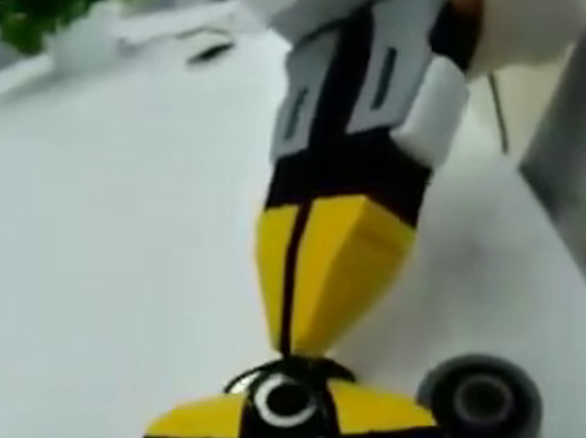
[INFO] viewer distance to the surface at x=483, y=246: 20.5 cm
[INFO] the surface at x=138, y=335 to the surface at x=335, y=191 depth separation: 4.7 cm
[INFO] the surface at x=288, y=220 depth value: 14.1 cm
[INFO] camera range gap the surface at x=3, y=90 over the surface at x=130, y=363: 58.1 cm
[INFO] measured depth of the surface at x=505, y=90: 30.2 cm
